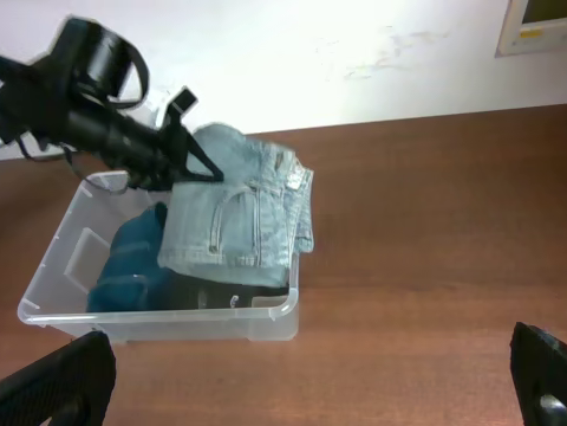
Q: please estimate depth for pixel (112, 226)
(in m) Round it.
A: around 0.72 metres
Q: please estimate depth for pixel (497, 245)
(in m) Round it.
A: around 0.62 metres
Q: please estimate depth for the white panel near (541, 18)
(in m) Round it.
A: around 0.65 metres
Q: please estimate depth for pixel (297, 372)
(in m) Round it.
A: around 0.55 metres
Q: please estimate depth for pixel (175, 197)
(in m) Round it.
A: around 0.48 metres
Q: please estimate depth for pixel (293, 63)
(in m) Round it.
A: around 0.76 metres
